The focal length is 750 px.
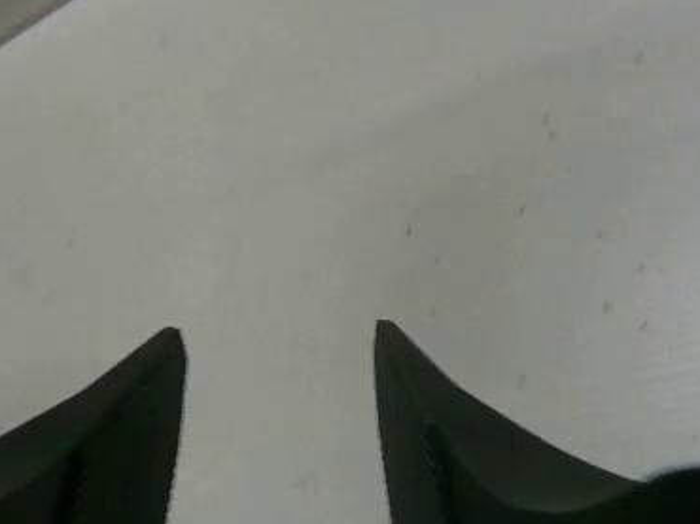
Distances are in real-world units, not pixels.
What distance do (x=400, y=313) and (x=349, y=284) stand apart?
0.03 metres

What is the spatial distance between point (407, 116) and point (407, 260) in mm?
73

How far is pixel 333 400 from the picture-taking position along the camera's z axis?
33.9 cm

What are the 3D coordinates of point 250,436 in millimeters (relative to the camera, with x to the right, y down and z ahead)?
(-48, 83, 355)

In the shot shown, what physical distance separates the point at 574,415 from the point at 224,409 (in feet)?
0.55

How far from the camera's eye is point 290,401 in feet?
1.15

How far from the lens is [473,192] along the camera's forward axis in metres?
0.33

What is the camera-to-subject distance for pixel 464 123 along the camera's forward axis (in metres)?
0.34

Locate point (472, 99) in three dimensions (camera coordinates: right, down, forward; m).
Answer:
(0.056, -0.075, 0.346)

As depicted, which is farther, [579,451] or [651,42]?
[651,42]

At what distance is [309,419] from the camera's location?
1.123ft

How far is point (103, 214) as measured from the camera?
0.45 metres

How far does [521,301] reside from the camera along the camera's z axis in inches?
12.21

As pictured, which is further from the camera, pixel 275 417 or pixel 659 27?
pixel 275 417

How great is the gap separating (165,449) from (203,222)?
0.29 metres

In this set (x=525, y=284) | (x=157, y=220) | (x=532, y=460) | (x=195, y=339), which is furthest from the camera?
(x=157, y=220)

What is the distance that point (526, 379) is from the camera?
0.986 feet

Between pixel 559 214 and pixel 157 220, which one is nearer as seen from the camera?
pixel 559 214

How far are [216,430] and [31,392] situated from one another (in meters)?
0.14

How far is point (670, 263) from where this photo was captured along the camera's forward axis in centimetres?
28.7

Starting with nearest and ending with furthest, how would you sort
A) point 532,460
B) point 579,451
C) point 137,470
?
point 532,460 < point 137,470 < point 579,451

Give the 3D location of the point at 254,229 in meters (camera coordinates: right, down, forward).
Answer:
(-0.050, -0.017, 0.387)

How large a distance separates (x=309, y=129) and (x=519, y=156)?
0.376ft
